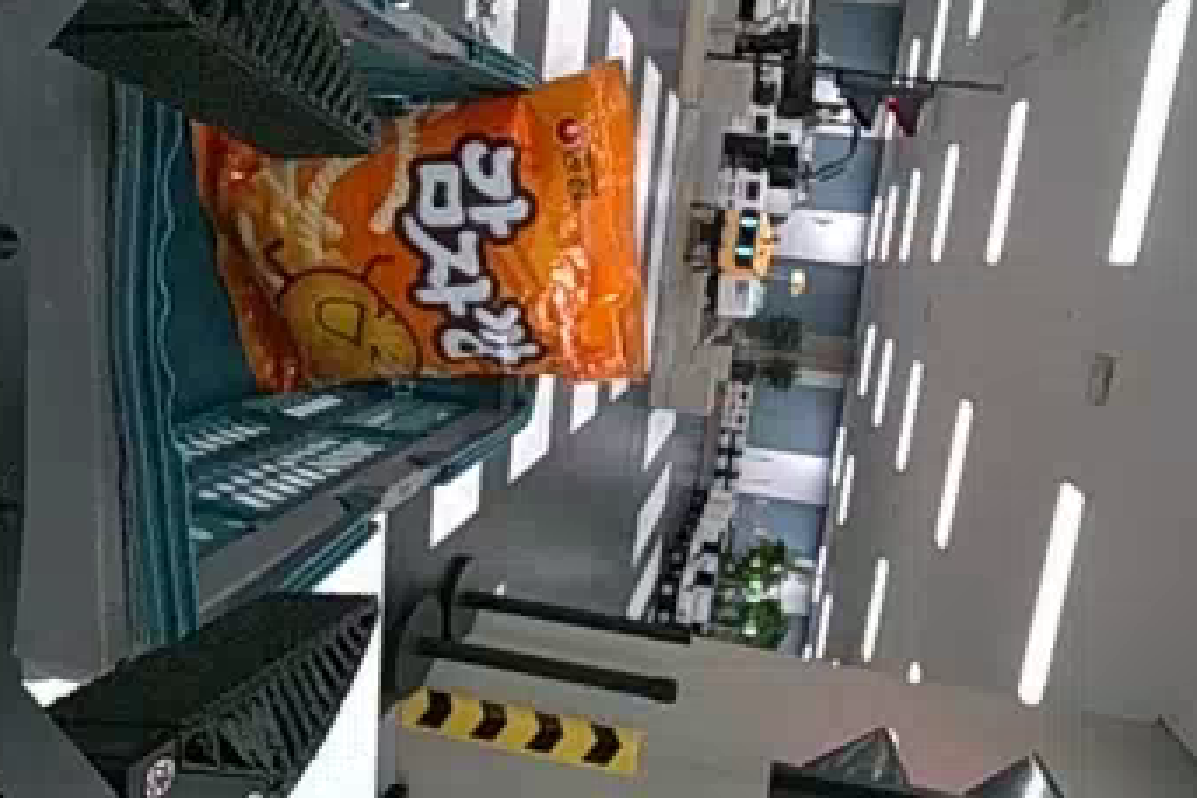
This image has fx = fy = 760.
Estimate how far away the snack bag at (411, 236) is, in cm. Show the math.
Physical size ~ 21.7 cm
Endpoints: (218, 251), (633, 219)
Size in pixels = sqrt((633 - 218)**2 + (251 - 219)**2) = 416 px
Distance = focal length * physical size / size in pixels = 760 * 21.7 / 416 = 39.6 cm
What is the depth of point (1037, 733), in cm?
270.0
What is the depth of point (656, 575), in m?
8.528
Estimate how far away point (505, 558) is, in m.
3.368
